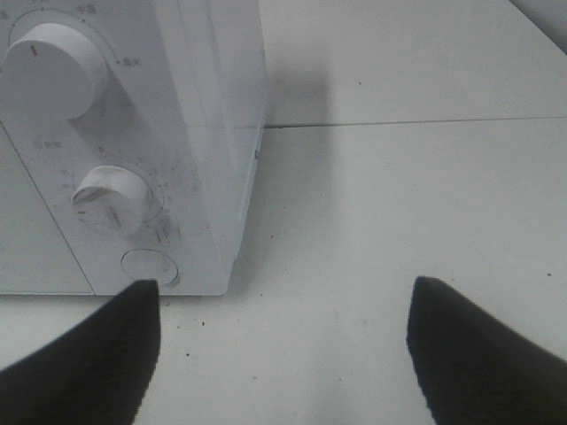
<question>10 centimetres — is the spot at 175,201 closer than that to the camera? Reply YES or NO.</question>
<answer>NO</answer>
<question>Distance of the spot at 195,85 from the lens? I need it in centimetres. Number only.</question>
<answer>23.0</answer>
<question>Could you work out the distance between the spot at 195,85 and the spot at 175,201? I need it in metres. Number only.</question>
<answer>0.064</answer>
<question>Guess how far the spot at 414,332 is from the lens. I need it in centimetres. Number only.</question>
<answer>11.8</answer>
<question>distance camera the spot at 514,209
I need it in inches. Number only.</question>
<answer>14.7</answer>
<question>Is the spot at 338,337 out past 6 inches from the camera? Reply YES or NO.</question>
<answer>YES</answer>
